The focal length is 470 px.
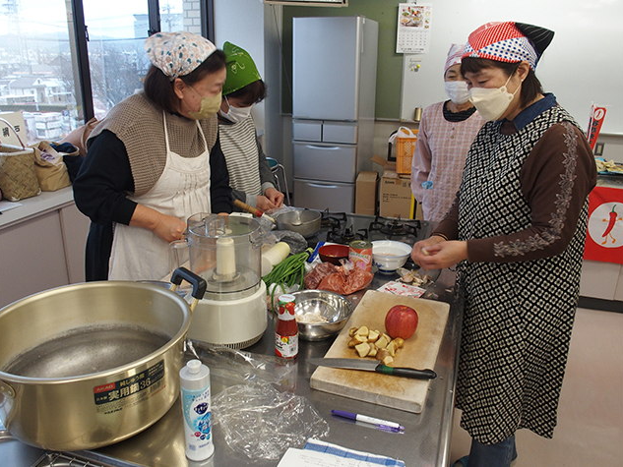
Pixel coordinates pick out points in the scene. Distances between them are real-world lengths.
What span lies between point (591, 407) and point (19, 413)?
269 centimetres

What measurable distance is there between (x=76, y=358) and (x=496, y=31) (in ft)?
4.36

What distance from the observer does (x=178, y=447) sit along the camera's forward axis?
2.81 feet

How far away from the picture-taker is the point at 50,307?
95 centimetres

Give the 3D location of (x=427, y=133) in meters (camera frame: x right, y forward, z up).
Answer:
(0.67, 2.73, 0.58)

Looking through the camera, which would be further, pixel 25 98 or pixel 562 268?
pixel 25 98

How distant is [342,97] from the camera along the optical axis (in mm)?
4489

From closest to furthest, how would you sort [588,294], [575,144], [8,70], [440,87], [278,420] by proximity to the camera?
1. [278,420]
2. [575,144]
3. [8,70]
4. [588,294]
5. [440,87]

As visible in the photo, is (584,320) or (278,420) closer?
(278,420)

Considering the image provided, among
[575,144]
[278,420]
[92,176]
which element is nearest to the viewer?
[278,420]

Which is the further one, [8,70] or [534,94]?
[8,70]

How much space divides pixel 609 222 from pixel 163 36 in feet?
10.1

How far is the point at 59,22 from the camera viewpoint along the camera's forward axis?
321cm

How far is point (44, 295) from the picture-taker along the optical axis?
0.94 meters

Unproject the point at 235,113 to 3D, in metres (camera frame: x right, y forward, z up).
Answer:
(-0.36, 2.22, 0.57)

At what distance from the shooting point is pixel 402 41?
4.66 metres

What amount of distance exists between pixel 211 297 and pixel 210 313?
4 centimetres

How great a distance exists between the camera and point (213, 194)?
200cm

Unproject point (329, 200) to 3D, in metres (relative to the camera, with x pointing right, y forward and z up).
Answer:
(0.18, 4.90, 0.35)

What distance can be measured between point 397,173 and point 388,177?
0.09 m

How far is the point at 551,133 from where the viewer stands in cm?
127

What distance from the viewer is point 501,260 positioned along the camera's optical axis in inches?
51.7

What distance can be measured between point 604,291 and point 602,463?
1702 millimetres
